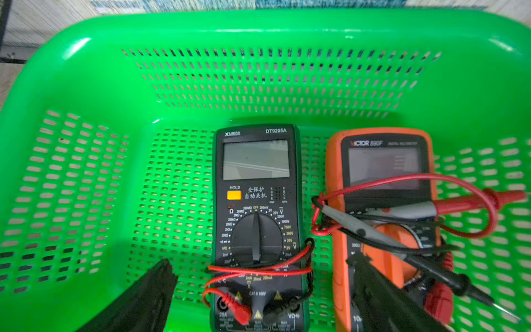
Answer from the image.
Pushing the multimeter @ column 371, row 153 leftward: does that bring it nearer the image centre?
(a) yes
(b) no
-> a
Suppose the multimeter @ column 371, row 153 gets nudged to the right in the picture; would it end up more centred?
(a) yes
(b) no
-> b
